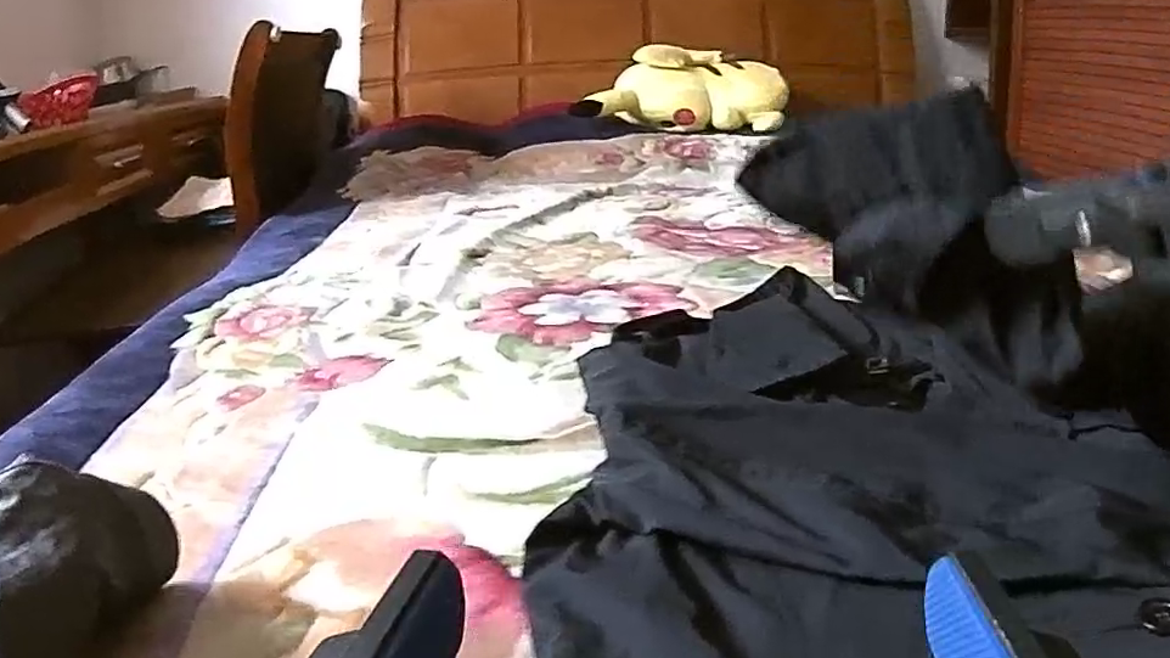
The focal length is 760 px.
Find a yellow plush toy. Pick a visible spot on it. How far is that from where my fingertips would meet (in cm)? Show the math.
Where the fingertips would meet: pixel (692, 571), depth ≈ 13.1 cm
Yellow plush toy: pixel (701, 93), depth ≈ 154.5 cm
Forward = object depth - fingertip depth = 154.5 - 13.1 = 141.4 cm
Right of the fingertips ≈ 1.7 cm
Down from the fingertips ≈ -63.9 cm
Straight-line distance = √(forward² + right² + down²) = √(141.4² + 1.7² + (-63.9)²) = 155.2 cm
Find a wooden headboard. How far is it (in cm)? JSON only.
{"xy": [628, 26], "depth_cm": 166.7}
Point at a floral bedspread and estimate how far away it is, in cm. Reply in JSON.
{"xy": [421, 336], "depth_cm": 60.4}
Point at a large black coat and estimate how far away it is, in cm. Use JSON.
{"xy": [834, 652], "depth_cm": 27.2}
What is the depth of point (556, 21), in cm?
163.5
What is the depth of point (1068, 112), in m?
1.372
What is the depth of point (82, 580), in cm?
20.9
